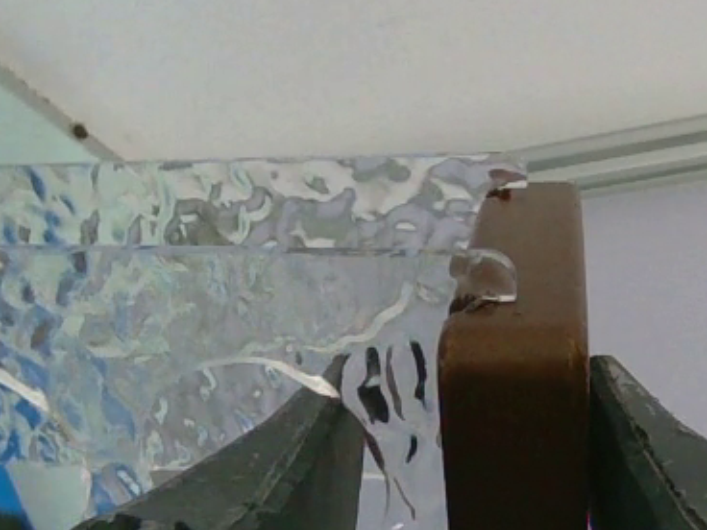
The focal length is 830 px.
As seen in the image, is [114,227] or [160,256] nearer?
[160,256]

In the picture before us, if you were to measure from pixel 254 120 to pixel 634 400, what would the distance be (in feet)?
1.525

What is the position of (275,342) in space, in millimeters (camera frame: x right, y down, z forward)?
(-11, 11, 125)

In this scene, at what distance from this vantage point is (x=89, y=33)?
0.484 m

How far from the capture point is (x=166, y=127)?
1.850 ft

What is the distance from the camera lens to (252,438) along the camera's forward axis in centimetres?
10.2

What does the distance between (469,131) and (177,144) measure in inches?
7.80

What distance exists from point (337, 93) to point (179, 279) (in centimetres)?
40.5

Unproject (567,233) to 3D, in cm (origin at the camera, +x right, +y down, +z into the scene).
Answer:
(3.3, -0.5, 12.5)

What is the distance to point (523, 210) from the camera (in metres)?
0.138

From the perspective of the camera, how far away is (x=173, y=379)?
133mm

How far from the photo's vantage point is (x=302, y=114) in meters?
0.539

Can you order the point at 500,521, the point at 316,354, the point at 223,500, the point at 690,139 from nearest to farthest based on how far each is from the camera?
the point at 223,500 < the point at 500,521 < the point at 316,354 < the point at 690,139

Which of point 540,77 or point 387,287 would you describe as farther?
point 540,77

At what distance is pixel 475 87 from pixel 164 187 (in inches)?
14.07

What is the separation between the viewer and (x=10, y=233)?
18.5cm

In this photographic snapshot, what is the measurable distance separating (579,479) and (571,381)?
13mm

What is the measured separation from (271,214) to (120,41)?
0.352 meters

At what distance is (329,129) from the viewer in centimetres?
55.2

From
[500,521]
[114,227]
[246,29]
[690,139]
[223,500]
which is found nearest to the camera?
[223,500]

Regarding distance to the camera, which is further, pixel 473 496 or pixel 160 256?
pixel 160 256

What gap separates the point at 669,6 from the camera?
432 millimetres

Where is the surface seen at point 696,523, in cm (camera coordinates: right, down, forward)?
(3.0, 2.3, 6.8)
